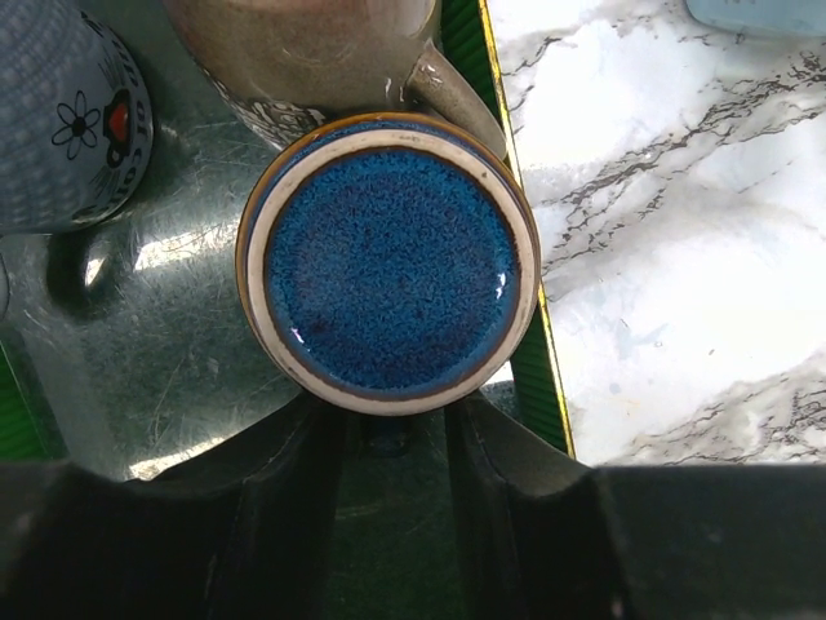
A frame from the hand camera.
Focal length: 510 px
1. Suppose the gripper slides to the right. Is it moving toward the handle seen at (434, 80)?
yes
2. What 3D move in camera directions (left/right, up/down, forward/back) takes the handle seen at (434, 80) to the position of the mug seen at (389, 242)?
0.9 cm left; 4.0 cm down; 2.6 cm back
